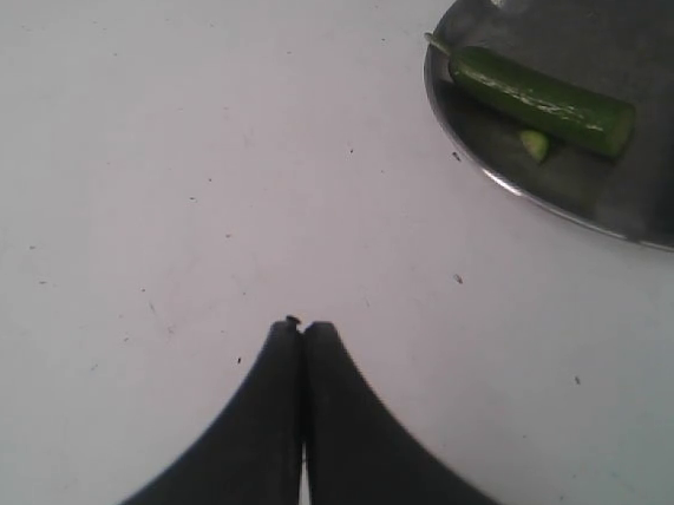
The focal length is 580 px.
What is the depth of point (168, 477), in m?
0.067
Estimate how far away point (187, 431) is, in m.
0.219
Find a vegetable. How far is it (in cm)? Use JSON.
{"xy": [596, 123], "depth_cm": 26.2}
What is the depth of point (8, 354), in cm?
25.6
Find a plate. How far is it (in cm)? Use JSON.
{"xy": [588, 20], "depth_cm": 35.0}
